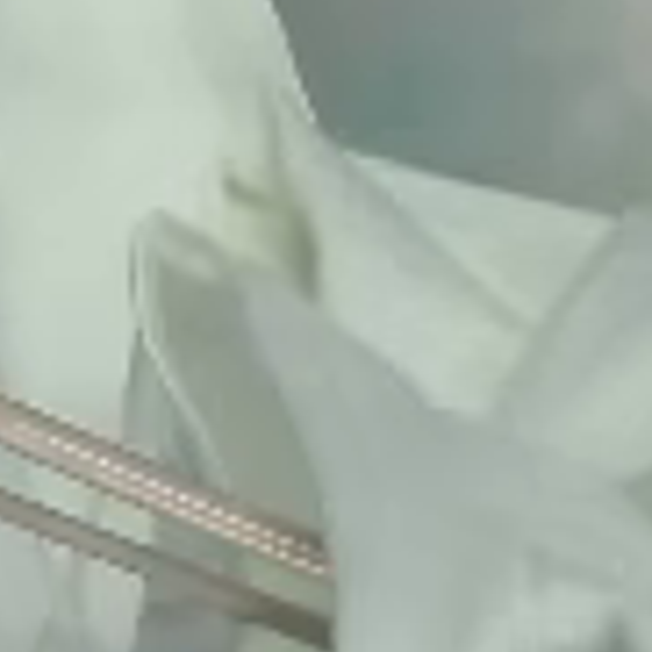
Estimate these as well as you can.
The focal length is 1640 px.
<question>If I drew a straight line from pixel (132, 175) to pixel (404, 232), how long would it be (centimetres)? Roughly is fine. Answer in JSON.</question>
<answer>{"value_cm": 8}</answer>
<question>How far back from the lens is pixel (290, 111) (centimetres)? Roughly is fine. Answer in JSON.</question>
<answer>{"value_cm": 47}</answer>
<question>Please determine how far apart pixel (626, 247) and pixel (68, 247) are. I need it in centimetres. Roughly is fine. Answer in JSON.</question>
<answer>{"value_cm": 16}</answer>
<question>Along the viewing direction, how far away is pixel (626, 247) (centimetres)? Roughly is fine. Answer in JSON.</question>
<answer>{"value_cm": 43}</answer>
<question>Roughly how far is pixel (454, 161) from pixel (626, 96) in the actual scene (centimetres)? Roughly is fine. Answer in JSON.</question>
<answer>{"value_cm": 5}</answer>
